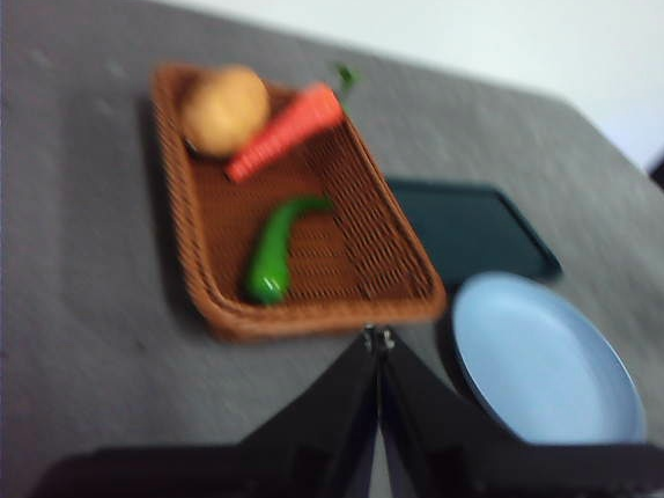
left/right + up/down from the gripper's centerline to the potato at pixel (223,107)
a) left: 130mm, then down: 20mm b) right: 130mm, then down: 20mm c) right: 130mm, then up: 20mm d) left: 130mm, then up: 20mm
=> d)
How far left or right should I steer the arm to line up with the carrot at pixel (283,132)?
a) left: 90mm b) right: 90mm
=> a)
am i left of the wicker basket at pixel (219,307)
a) Yes b) No
=> b)
is the green pepper at pixel (274,249) on the gripper's right side
a) Yes b) No
=> b)
Could you estimate how far the carrot at pixel (283,132) is from the camera?
a) 144mm b) 77mm c) 498mm d) 267mm
=> c)
Along the gripper's forward direction, how far do the fingertips have left to the potato at pixel (223,107)?
a) 509mm b) 337mm
=> b)
